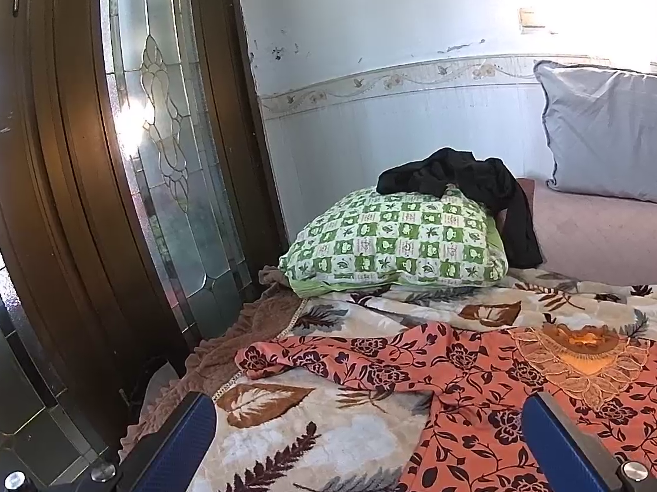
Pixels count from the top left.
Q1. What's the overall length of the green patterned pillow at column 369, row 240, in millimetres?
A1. 514 millimetres

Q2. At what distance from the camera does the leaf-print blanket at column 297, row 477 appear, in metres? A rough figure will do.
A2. 0.45 metres

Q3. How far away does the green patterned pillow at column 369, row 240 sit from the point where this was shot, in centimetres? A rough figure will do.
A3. 80 centimetres

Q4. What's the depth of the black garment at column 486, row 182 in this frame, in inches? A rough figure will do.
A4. 33 inches

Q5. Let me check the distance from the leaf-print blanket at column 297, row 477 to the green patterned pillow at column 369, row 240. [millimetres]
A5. 519 millimetres

